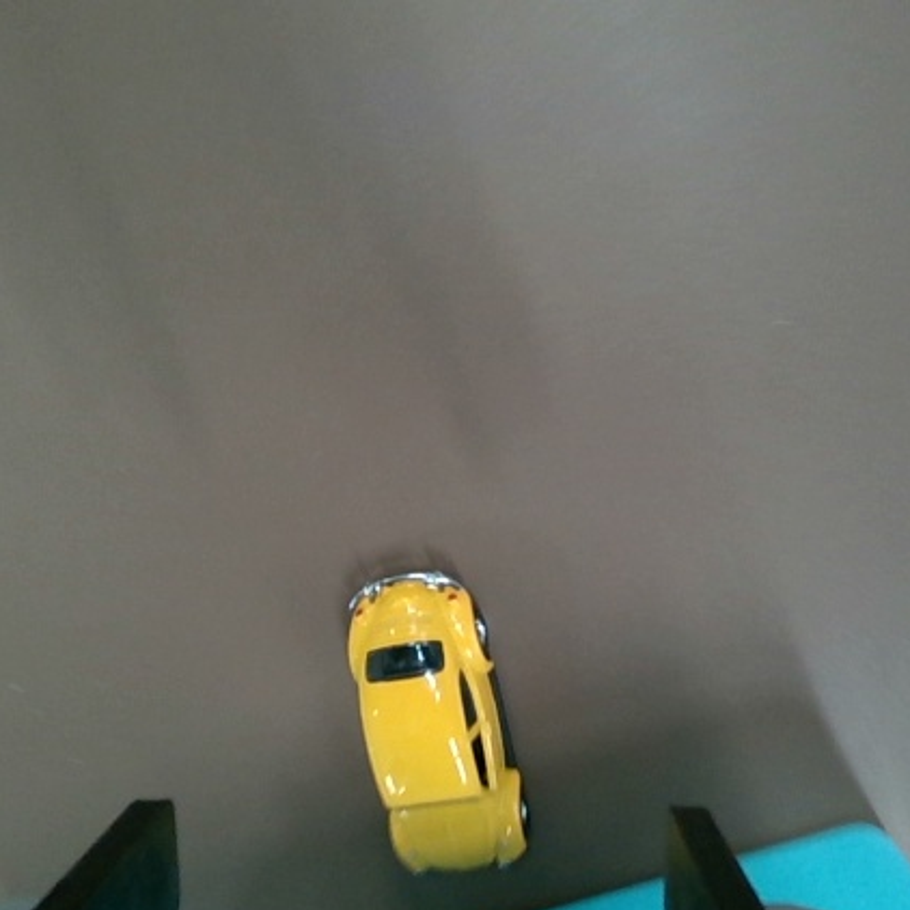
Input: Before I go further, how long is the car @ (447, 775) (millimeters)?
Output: 100 mm
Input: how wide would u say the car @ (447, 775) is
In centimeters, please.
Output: 4.6 cm
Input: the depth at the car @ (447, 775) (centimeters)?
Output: 26.6 cm
